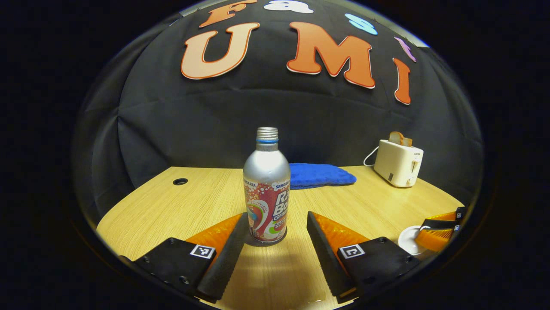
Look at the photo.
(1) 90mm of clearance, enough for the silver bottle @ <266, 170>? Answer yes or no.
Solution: yes
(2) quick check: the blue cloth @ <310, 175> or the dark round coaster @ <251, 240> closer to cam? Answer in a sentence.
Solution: In the comparison between the blue cloth @ <310, 175> and the dark round coaster @ <251, 240>, the closer to the camera is the dark round coaster.
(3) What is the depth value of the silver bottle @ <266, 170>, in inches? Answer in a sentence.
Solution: The silver bottle @ <266, 170> has a depth from the camera of 5.4in.
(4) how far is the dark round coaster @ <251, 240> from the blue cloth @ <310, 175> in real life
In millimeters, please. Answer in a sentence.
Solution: In the real scene, the blue cloth @ <310, 175> and the dark round coaster @ <251, 240> are separated by 274mm, point to point.
